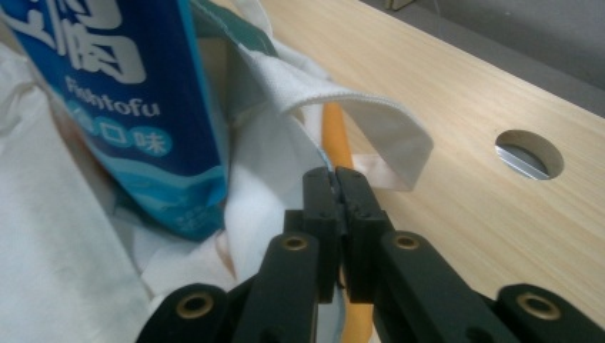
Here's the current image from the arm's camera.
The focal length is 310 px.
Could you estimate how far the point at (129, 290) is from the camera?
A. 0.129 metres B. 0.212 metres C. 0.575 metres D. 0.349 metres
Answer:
A.
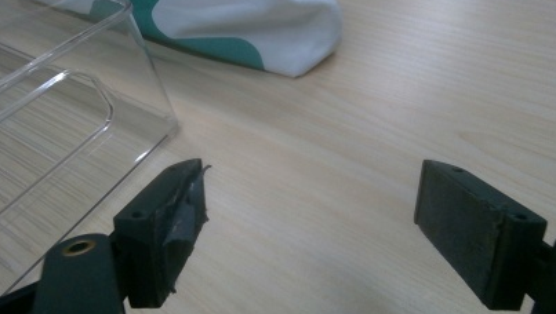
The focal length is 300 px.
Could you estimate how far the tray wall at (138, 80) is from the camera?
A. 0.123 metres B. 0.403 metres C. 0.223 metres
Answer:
C.
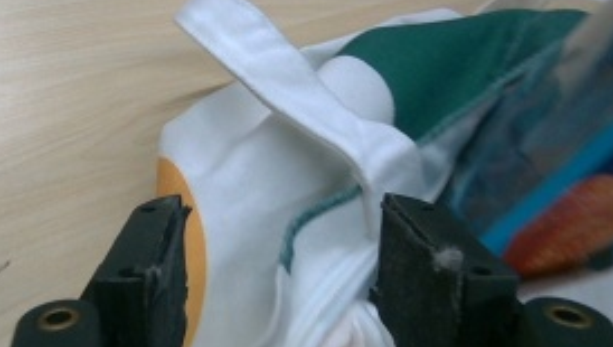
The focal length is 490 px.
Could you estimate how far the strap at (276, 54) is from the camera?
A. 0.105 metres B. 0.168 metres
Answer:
B.
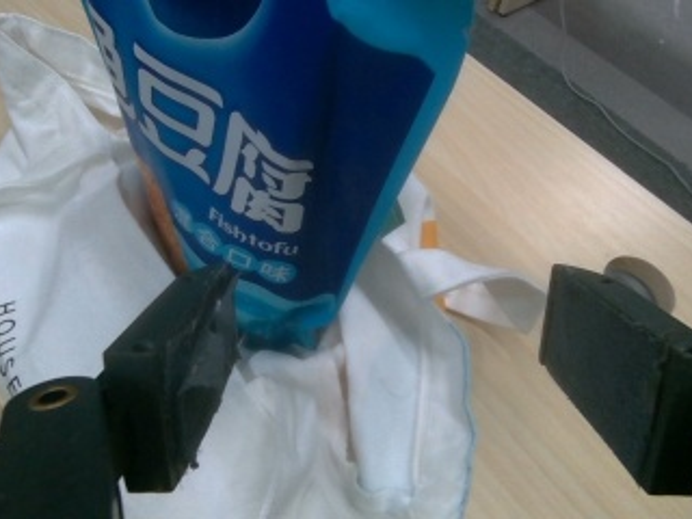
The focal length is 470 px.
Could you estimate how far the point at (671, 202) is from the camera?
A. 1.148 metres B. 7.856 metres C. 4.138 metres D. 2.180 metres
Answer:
A.
